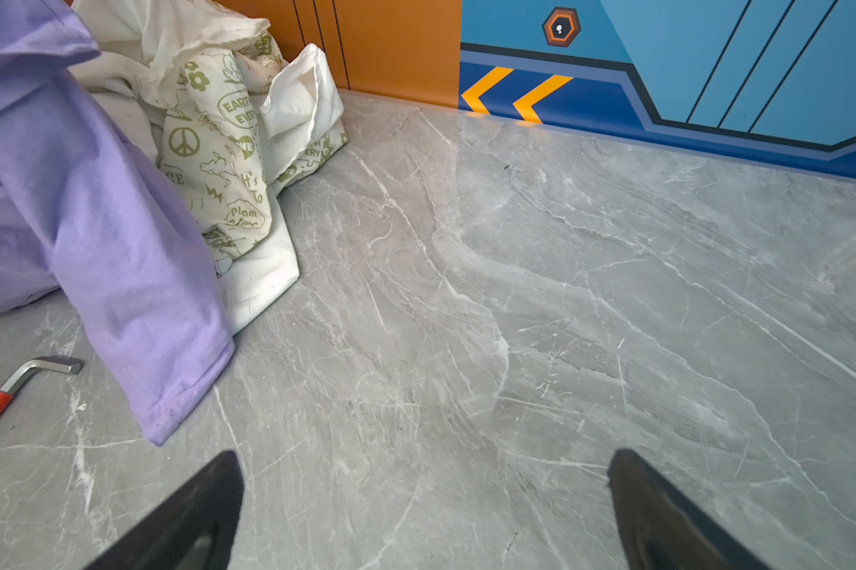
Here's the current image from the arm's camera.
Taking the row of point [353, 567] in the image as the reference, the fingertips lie above it.
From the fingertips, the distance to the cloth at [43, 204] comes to 31.2 cm.
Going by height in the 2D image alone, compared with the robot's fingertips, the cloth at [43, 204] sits higher.
